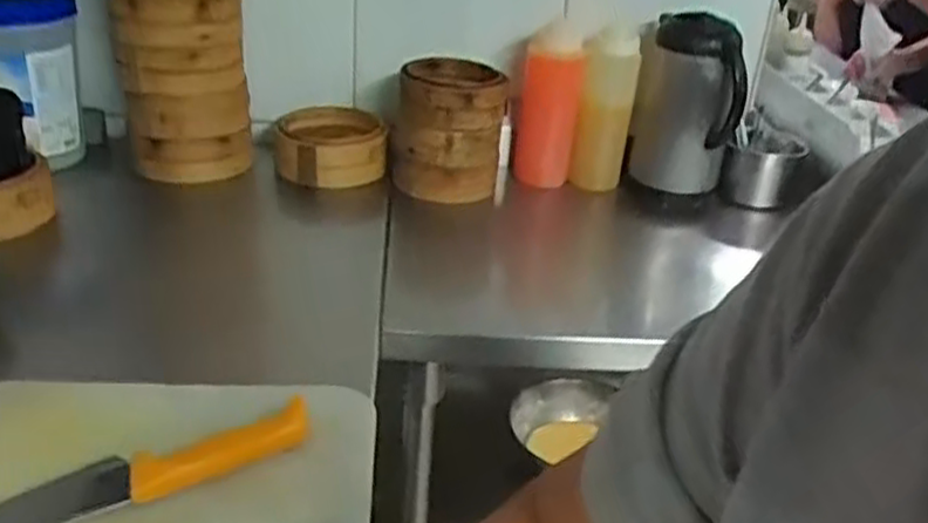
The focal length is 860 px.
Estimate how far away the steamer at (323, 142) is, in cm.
121.3
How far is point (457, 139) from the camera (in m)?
1.112
